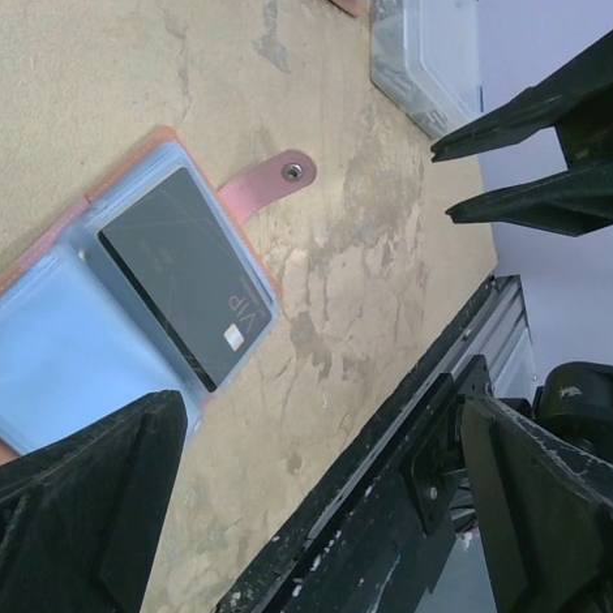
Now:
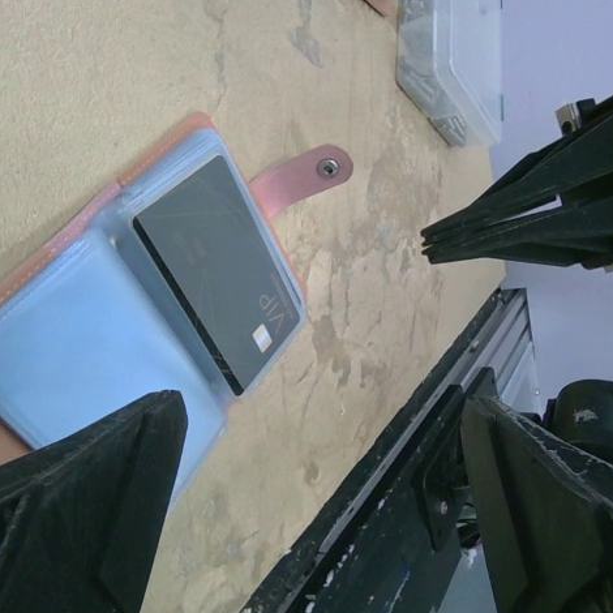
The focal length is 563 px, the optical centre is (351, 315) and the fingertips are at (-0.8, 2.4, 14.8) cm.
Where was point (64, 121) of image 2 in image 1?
[30, 145]
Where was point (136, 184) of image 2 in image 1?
[102, 199]
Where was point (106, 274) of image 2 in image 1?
[75, 285]
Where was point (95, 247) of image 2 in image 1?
[64, 260]
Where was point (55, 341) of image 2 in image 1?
[28, 349]
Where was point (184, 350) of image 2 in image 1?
[157, 352]
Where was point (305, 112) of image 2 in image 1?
[275, 118]
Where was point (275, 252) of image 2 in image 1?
[244, 255]
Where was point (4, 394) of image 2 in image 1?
out of view
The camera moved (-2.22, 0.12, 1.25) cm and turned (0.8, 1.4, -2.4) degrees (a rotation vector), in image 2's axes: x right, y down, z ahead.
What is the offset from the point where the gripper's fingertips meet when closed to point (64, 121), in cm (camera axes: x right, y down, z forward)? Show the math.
Match in image 1: (30, 145)
Lens distortion: small
Without the rotation = (30, 145) rotated by (-0.8, -1.4, 2.4) degrees = (20, 138)
Parallax in x = 20 - 64 = -44 px
Pixels from centre = 20 - 351 = -331 px
Depth = (focal length · move right - pixels from centre · move ahead) / parallax = (563 · (-2.22) - (-331) · 1.25) / (-44) = (-1249.86 - (-413.75)) / (-44) = -836.11 / (-44) = 19.0 cm
Right of the camera = (x - centre x) · depth / focal length = (64 - 351) · 19.0 / 563 = -9.7 cm
Down from the camera = (y - centre y) · depth / focal length = (121 - 315) · 19.0 / 563 = -6.5 cm
Offset = (right, down, depth) - fingertips = (-9.7, -6.5, 19.0) - (-0.8, 2.4, 14.8) = (-8.9, -8.9, 4.2) cm
Between the fingers? no
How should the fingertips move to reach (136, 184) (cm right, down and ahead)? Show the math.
Match in image 1: (102, 199)
Lens distortion: small
Without the rotation = (102, 199) rotated by (-0.8, -1.4, 2.4) degrees = (91, 195)
Parallax in x = 91 - 136 = -45 px
Pixels from centre = 91 - 351 = -260 px
Depth = (focal length · move right - pixels from centre · move ahead) / parallax = (563 · (-2.22) - (-260) · 1.25) / (-45) = (-1249.86 - (-325)) / (-45) = -924.86 / (-45) = 20.6 cm
Right of the camera = (x - centre x) · depth / focal length = (136 - 351) · 20.6 / 563 = -7.9 cm
Down from the camera = (y - centre y) · depth / focal length = (184 - 315) · 20.6 / 563 = -4.8 cm
Offset = (right, down, depth) - fingertips = (-7.9, -4.8, 20.6) - (-0.8, 2.4, 14.8) = (-7.1, -7.2, 5.8) cm
Between the fingers? no
